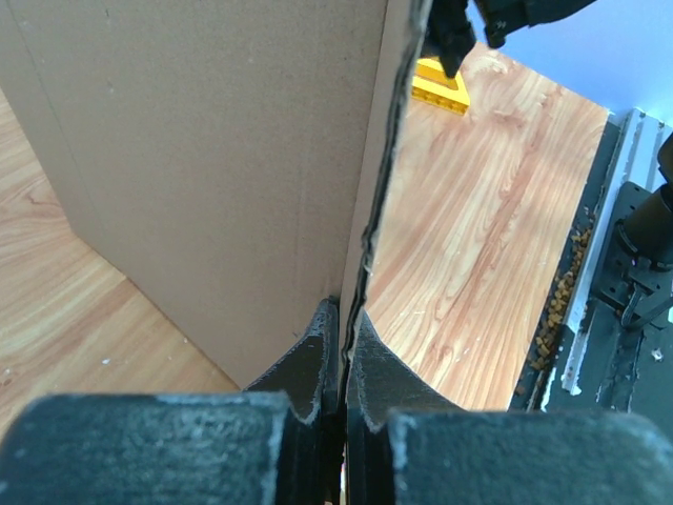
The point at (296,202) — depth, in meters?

Around 0.12 m.

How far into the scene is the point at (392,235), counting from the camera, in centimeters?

Around 40 cm.

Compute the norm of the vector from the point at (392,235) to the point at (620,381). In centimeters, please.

Around 22 cm.

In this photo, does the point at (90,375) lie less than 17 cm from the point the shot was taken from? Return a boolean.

False

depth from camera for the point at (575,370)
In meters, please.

Around 0.35 m.

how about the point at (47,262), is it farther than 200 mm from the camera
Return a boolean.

True

